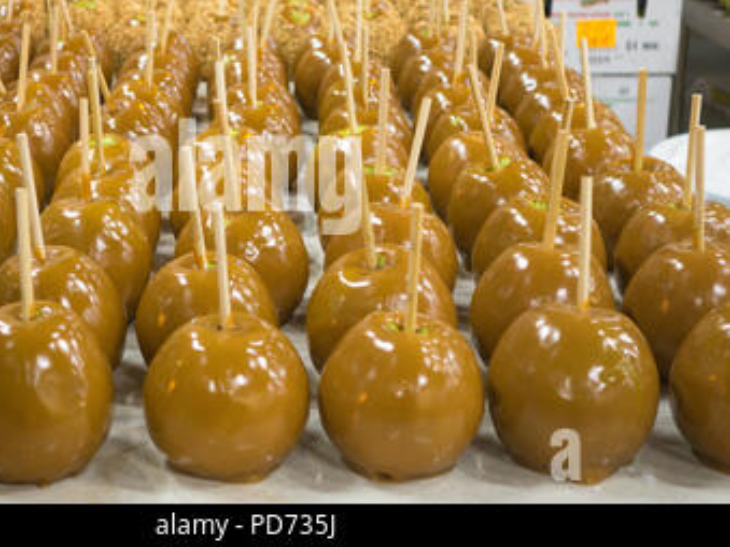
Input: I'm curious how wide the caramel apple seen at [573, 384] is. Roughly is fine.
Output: about 8 cm
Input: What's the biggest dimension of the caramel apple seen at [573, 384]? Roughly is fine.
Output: about 14 cm
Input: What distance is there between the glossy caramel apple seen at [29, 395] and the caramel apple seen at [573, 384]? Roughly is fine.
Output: about 26 cm
